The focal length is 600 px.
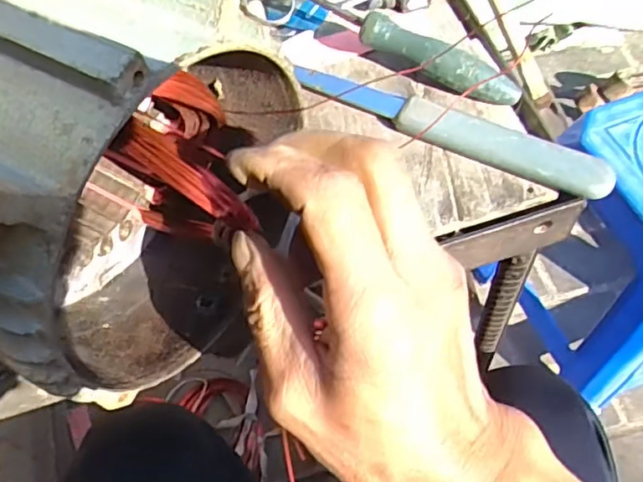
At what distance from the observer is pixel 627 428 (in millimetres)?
1060

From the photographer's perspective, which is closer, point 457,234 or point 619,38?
point 457,234

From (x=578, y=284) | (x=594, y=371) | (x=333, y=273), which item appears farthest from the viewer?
(x=578, y=284)

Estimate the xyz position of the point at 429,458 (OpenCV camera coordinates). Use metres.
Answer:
(0.036, 0.073, 0.201)

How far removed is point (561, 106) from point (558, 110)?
2.3 cm

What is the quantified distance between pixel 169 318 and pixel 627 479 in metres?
1.011

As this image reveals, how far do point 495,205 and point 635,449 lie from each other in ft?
3.032

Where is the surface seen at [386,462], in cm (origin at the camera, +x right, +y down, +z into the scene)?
(2.2, 7.4, 20.0)

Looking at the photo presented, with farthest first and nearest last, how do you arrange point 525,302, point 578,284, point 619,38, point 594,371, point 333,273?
point 619,38
point 578,284
point 525,302
point 594,371
point 333,273

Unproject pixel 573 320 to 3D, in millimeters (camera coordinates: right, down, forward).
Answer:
(501, 158, 1193)

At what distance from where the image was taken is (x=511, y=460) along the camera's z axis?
221 millimetres

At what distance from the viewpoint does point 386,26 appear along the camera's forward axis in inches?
14.27

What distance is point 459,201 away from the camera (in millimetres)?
331

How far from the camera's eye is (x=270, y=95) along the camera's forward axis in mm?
278

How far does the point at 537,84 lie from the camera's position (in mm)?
1423

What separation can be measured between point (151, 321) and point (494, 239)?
188mm

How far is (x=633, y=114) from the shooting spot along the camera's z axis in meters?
0.845

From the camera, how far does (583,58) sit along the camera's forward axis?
1635 millimetres

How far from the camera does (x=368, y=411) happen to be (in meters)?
0.190

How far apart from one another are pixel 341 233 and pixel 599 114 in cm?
77.9

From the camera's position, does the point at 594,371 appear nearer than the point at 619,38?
Yes

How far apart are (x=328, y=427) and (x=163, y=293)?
145 millimetres

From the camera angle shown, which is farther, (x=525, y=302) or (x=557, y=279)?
(x=557, y=279)
